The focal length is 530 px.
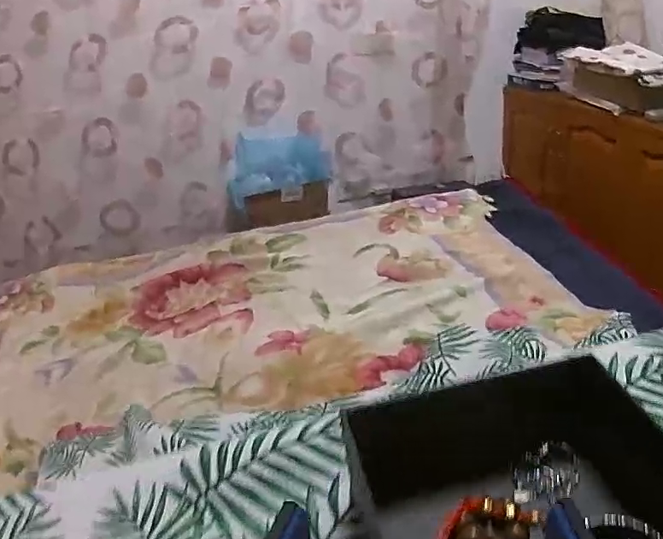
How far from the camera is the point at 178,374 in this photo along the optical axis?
0.845 metres

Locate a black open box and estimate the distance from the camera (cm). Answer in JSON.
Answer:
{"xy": [645, 435], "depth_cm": 19.0}

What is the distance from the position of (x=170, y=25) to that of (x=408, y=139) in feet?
3.427

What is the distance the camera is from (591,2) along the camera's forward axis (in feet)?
6.383

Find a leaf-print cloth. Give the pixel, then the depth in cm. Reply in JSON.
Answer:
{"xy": [132, 534], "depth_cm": 23.6}

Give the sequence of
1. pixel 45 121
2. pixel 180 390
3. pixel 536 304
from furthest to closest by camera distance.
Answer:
1. pixel 45 121
2. pixel 536 304
3. pixel 180 390

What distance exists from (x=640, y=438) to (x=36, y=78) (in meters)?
2.061

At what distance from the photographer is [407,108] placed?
203.8cm

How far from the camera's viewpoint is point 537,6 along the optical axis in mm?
1973

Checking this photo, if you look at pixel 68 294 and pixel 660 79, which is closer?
pixel 68 294

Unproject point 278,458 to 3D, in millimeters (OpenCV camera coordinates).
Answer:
(-30, 100, 270)

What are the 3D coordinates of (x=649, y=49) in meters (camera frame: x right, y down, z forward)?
(1.201, -0.968, 1.719)

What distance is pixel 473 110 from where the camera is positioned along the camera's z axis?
2140 millimetres

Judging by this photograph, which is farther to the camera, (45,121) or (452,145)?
(452,145)

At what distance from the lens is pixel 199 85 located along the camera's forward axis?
72.51 inches

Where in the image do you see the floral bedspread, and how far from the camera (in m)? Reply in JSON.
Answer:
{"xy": [261, 311], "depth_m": 1.005}

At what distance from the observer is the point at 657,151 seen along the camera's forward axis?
137.2 cm

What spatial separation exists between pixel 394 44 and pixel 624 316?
59.73 inches

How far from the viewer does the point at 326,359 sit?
82.0 centimetres

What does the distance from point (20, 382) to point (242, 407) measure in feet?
1.541
